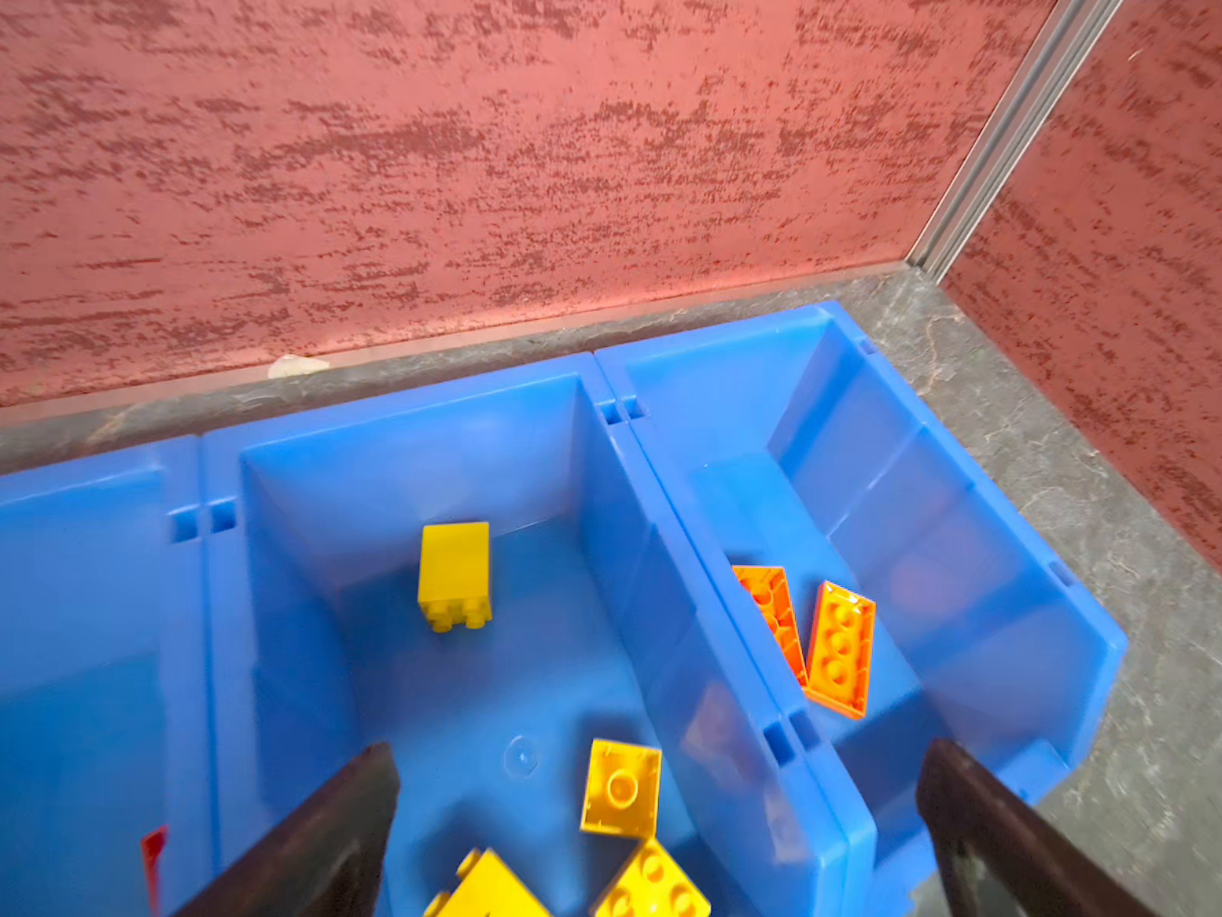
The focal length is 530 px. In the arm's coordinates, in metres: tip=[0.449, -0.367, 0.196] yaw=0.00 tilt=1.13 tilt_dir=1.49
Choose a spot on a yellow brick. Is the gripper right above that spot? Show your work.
Yellow brick: pixel (623, 784)
Where the gripper would land: (583, 856)
Offset right in the image ≈ 0.014 m
Offset up in the image ≈ 0.023 m
Image right, in the arm's axes = (cos(yaw), sin(yaw)) = (cos(0.00), sin(0.00)) = (1.000, 0.000)
Image up, in the arm's axes = (-sin(yaw), cos(yaw)) = (0.000, 1.000)
Move = offset right · image right + offset up · image up = 0.014 · (1.000, 0.000) + 0.023 · (0.000, 1.000) = (0.014, 0.023) m
New position = tip + move = (0.449, -0.367) + (0.014, 0.023) = (0.463, -0.344) m
Length of the move = √(0.014² + 0.023²) = 0.027 m
Lined up (within 0.02 m)? 0.027 ≥ 0.02, so no
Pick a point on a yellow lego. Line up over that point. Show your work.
Yellow lego: pixel (455, 545)
Where the gripper would land: (583, 856)
Offset right in the image ≈ -0.076 m
Offset up in the image ≈ 0.120 m
Image right, in the arm's axes = (cos(yaw), sin(yaw)) = (cos(0.00), sin(0.00)) = (1.000, 0.000)
Image up, in the arm's axes = (-sin(yaw), cos(yaw)) = (0.000, 1.000)
Move = offset right · image right + offset up · image up = -0.076 · (1.000, 0.000) + 0.120 · (0.000, 1.000) = (-0.076, 0.120) m
New position = tip + move = (0.449, -0.367) + (-0.076, 0.120) = (0.373, -0.247) m
Length of the move = √((-0.076)² + 0.120²) = 0.142 m
Lined up already (within 0.02 m)? 0.142 ≥ 0.02, so no
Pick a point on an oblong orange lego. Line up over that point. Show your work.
Oblong orange lego: pixel (844, 611)
Where the gripper would land: (583, 856)
Offset right in the image ≈ 0.142 m
Offset up in the image ≈ 0.110 m
Image right, in the arm's axes = (cos(yaw), sin(yaw)) = (cos(0.00), sin(0.00)) = (1.000, 0.000)
Image up, in the arm's axes = (-sin(yaw), cos(yaw)) = (0.000, 1.000)
Move = offset right · image right + offset up · image up = 0.142 · (1.000, 0.000) + 0.110 · (0.000, 1.000) = (0.142, 0.110) m
New position = tip + move = (0.449, -0.367) + (0.142, 0.110) = (0.591, -0.257) m
Length of the move = √(0.142² + 0.110²) = 0.180 m
Lined up already (within 0.02 m)? 0.180 ≥ 0.02, so no
